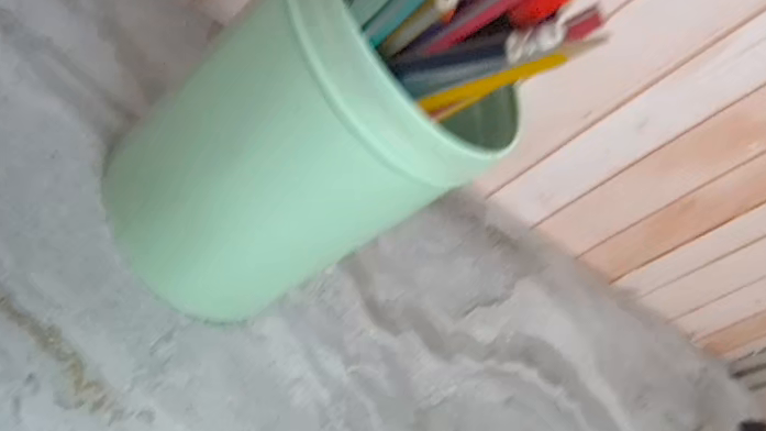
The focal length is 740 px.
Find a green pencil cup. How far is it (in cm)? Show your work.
Pixel: (289, 153)
Endpoints: (225, 30), (363, 243)
Size in the image = √((363 - 225)² + (243 - 30)²) = 254 px
Real size ≈ 9.1 cm
Distance = focal length × real size / size in the image = 740 × 9.1 / 254 = 26.5 cm
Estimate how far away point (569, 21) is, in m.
0.221
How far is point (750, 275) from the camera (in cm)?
73.0
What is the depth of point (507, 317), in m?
0.523
